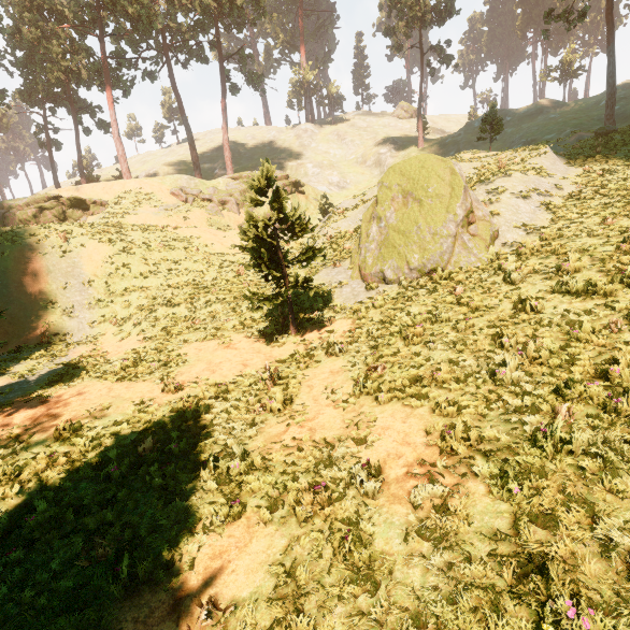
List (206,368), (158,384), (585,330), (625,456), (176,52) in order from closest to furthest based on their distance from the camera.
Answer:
(625,456) → (585,330) → (158,384) → (206,368) → (176,52)

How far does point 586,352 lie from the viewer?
23.2 feet

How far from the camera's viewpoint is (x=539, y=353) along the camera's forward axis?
7253mm

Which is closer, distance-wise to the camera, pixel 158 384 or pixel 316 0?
pixel 158 384

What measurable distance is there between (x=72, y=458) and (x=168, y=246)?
1573 cm

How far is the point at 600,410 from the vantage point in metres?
5.49

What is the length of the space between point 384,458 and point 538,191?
14757mm

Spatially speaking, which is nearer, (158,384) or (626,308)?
(626,308)

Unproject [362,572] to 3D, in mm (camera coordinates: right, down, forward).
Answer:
(576, 3102, 4146)

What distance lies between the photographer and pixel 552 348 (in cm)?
737

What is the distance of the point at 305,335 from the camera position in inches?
515

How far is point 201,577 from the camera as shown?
4.63 m

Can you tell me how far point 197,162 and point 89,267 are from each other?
30.2 metres

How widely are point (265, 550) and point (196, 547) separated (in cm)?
111

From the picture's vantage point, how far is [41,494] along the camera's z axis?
6468mm

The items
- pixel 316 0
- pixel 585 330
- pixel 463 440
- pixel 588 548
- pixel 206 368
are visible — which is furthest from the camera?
pixel 316 0

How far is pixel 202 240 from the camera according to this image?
22.4 m

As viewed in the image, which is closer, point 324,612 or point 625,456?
point 324,612

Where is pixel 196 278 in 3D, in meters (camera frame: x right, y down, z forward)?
(-6.81, -2.06, 19.71)

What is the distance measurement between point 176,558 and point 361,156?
54.6 metres

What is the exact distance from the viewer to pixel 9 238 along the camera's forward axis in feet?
62.6

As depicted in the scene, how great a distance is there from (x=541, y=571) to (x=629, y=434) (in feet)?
8.30

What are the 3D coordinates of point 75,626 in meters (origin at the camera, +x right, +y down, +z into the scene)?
(-2.97, 3.86, 4.26)
